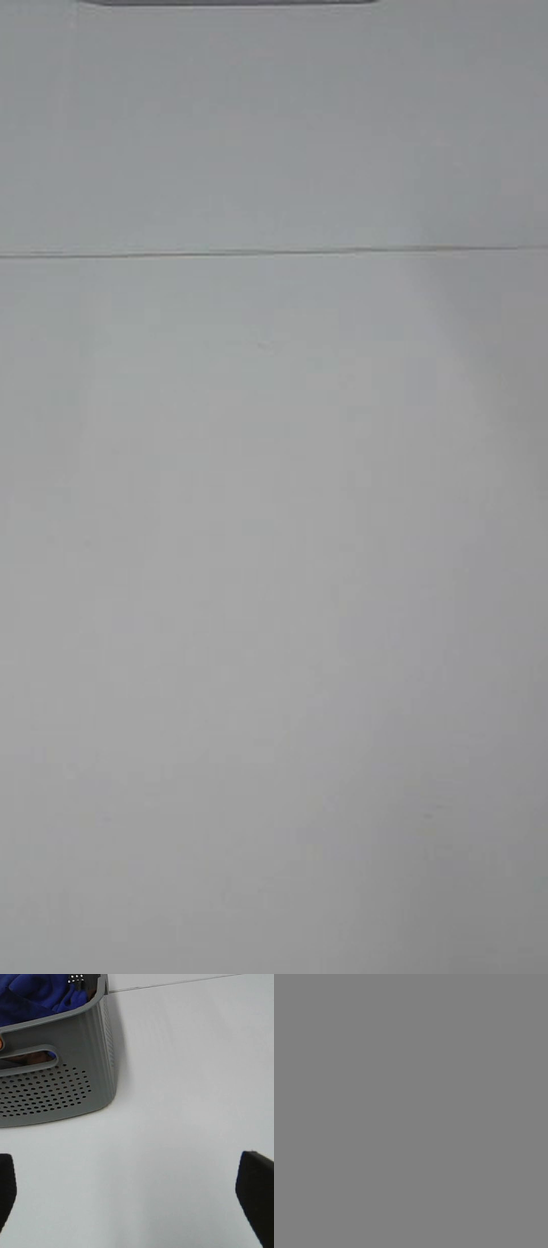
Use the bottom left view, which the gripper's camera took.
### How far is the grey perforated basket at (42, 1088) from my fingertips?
Approx. 29 centimeters.

